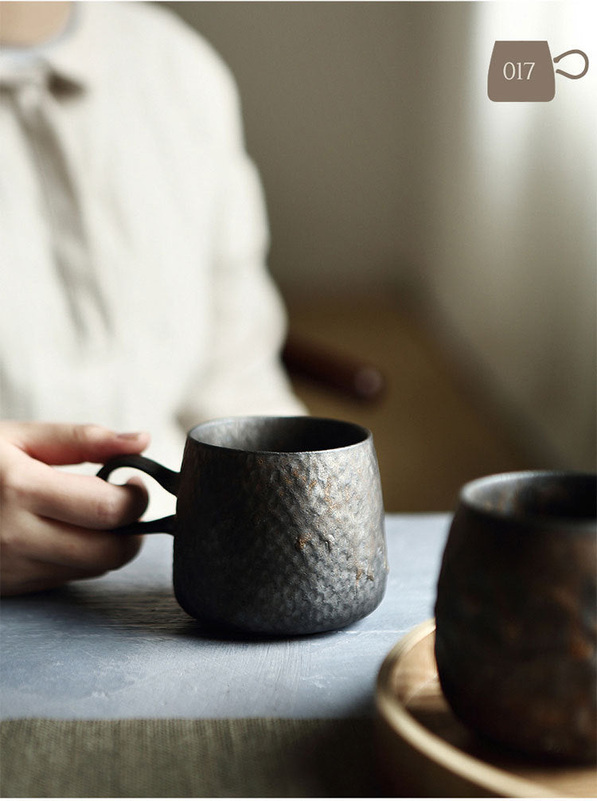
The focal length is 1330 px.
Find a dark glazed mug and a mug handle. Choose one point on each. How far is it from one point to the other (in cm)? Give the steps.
Dark glazed mug: at (273, 525), depth ≈ 52.2 cm
Mug handle: at (159, 478), depth ≈ 56.8 cm
Gap in the image plane ≈ 5.2 cm
Depth gap = 56.8 − 52.2 = 4.6 cm
Distance = √(gap in the image plane² + depth gap²) = √(5.2² + 4.6²) = 6.9 cm
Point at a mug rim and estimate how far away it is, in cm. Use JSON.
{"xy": [314, 419], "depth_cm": 59.2}
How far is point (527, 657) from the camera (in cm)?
43.6
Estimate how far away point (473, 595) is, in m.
0.443
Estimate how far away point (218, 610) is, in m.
0.537
